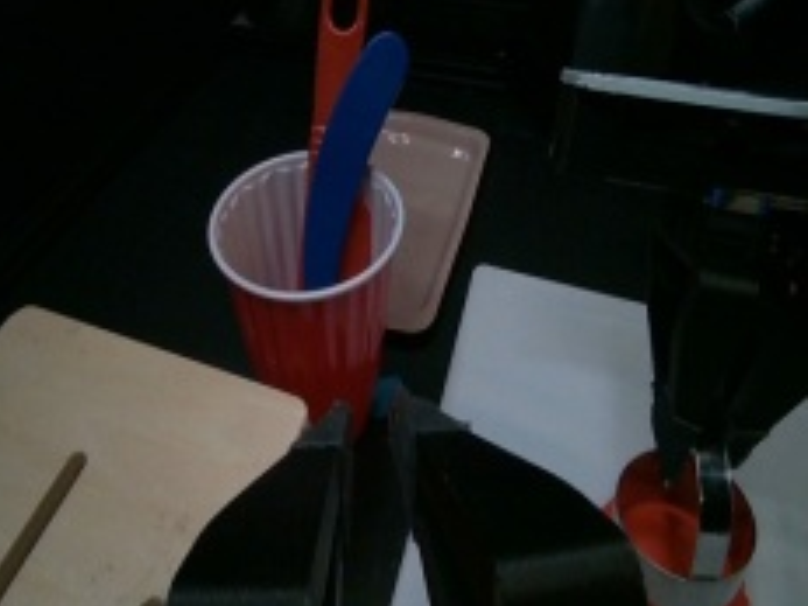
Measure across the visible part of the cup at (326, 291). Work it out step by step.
True span ~ 7.7 cm
Edge pixels: (225, 274), (387, 302)
Span in the image = sqrt((387 - 225)**2 + (302 - 274)**2) = 164 px
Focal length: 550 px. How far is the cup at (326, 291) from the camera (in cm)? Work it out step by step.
Depth = focal length * true span / span in the image = 550 * 7.7 / 164 = 25.8 cm
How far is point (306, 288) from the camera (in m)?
0.301
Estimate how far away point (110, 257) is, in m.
0.434
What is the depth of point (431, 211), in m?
0.441
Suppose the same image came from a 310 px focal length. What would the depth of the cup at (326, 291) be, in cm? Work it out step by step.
Depth = focal length * true span / span in the image = 310 * 7.7 / 164 = 14.6 cm
